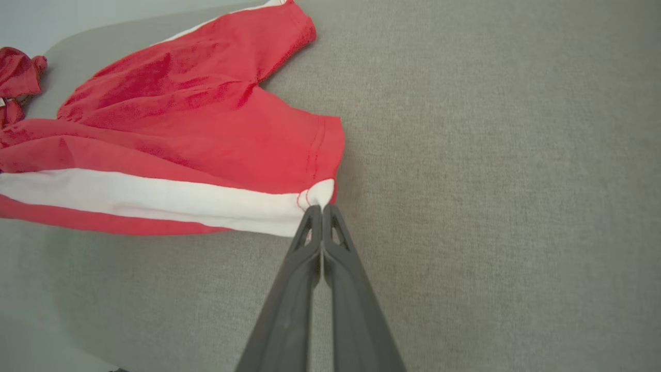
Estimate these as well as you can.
Question: What distance is point (71, 200) from the camera at?
A: 22.4 centimeters B: 97.1 centimeters C: 46.7 centimeters D: 202.1 centimeters
Answer: A

Question: What distance is point (241, 59) from the camera at?
A: 56.6 centimeters B: 14.1 centimeters C: 28.3 centimeters D: 113.4 centimeters
Answer: C

Question: What distance is point (557, 75) from the camera at?
A: 13.4 centimeters B: 22.1 centimeters
Answer: B

Question: What distance is point (156, 289) from the camera at?
A: 42.8 centimeters B: 144.1 centimeters C: 78.5 centimeters D: 23.3 centimeters
Answer: D

